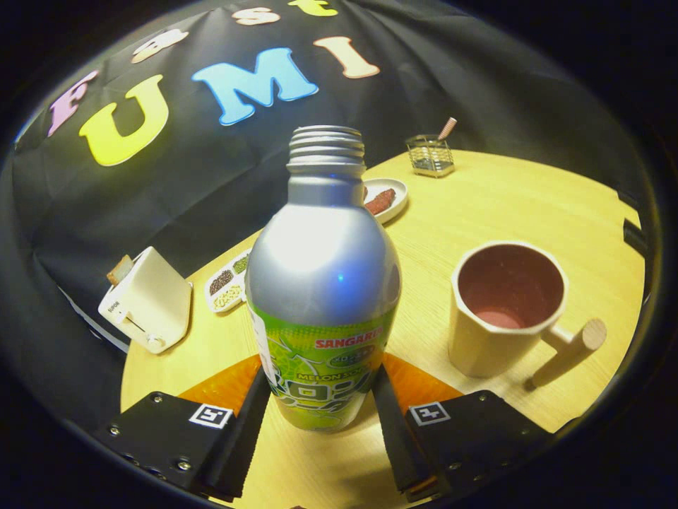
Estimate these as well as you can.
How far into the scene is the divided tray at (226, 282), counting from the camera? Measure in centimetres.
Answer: 39.2 cm
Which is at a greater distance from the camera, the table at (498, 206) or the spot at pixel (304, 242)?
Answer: The table at (498, 206)
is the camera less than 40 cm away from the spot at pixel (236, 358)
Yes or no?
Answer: Yes
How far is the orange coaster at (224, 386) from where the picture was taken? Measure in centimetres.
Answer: 8.8 cm
